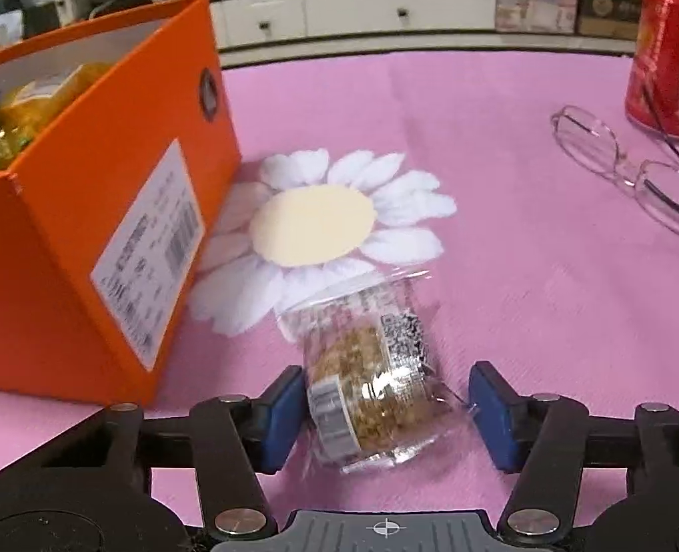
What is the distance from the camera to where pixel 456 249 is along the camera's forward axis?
22.1 cm

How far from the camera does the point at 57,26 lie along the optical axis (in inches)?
55.11

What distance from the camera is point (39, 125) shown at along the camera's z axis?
185mm

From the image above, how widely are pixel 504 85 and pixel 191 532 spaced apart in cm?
37.1

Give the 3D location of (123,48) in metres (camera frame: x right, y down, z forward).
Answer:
(-0.123, -0.123, 0.238)

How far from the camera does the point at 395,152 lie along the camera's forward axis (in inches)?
11.23

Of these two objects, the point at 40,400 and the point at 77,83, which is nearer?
the point at 40,400

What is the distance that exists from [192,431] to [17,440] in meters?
0.137

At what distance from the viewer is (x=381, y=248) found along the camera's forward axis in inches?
8.88

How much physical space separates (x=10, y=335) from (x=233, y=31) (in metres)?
1.426

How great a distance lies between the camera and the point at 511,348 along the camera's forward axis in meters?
0.178

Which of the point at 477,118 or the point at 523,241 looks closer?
the point at 523,241

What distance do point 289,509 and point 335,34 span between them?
144.6 cm

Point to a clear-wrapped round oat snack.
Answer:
(375, 382)

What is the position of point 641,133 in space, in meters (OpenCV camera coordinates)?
(0.205, -0.098, 0.286)

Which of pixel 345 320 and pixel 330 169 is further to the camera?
pixel 330 169

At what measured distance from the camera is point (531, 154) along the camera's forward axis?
0.273 m

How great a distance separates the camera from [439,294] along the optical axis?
0.202 meters
